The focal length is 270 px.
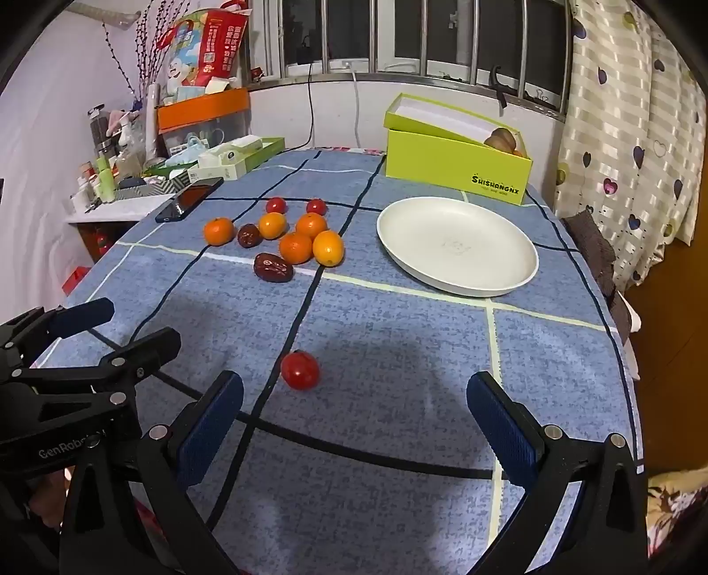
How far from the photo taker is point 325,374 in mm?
192

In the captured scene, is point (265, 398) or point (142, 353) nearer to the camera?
point (142, 353)

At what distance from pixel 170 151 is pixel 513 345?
1.027 meters

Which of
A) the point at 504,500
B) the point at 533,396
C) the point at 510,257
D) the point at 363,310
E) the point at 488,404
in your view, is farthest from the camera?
the point at 510,257

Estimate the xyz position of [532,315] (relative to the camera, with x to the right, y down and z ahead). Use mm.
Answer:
(178, 18, 226)

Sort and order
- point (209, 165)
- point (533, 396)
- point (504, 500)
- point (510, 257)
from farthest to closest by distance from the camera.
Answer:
point (209, 165) > point (510, 257) > point (533, 396) > point (504, 500)

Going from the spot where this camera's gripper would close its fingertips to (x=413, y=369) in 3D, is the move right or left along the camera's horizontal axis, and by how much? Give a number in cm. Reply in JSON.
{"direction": "right", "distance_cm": 4.5}

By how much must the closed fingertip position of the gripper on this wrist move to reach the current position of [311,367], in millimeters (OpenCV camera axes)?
(-29, 11, 49)

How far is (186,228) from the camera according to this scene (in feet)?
1.171

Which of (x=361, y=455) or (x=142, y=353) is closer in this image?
(x=142, y=353)

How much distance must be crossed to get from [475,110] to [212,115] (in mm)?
721

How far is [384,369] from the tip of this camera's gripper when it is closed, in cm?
7.1

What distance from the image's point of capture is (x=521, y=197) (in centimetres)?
41.2

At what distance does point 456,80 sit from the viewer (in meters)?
0.536

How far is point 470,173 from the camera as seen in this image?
0.421 metres

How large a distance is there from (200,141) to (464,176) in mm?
725

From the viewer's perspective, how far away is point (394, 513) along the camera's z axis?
0.121 metres

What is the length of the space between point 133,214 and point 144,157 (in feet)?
1.330

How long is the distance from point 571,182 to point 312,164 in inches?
26.31

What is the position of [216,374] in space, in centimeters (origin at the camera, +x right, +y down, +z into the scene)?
(-10.6, 6.1, 18.9)

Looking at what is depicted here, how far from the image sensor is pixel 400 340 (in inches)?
8.44

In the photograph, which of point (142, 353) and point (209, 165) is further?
point (209, 165)

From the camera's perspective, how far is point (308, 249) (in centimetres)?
27.4

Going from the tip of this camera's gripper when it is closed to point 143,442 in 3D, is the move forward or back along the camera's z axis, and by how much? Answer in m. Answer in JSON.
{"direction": "back", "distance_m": 0.076}

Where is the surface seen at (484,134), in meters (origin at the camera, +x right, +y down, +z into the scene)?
(0.277, -0.340, 0.447)

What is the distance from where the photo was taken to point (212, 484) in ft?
0.418
